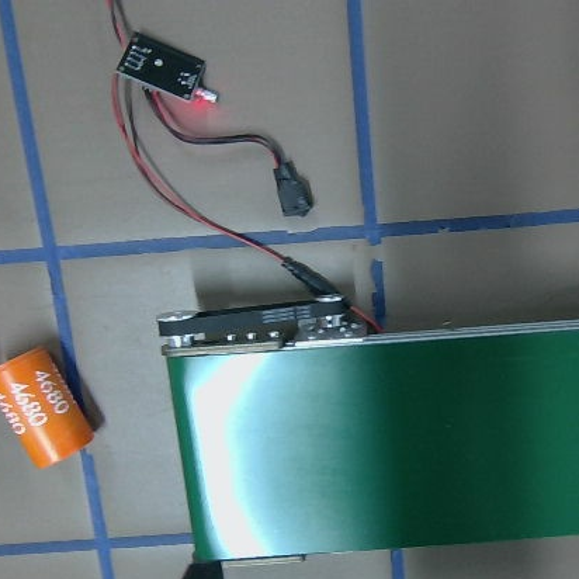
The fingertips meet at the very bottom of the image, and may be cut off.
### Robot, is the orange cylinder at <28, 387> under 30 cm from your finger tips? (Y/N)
N

